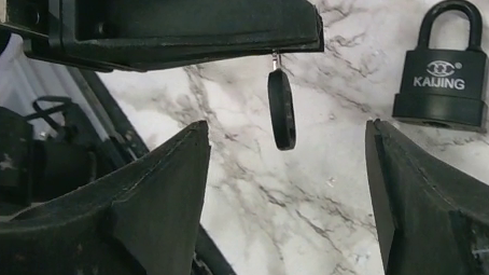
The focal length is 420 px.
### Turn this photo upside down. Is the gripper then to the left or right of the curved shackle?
right

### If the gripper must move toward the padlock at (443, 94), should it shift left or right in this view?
right

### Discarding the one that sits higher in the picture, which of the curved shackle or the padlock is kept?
the padlock

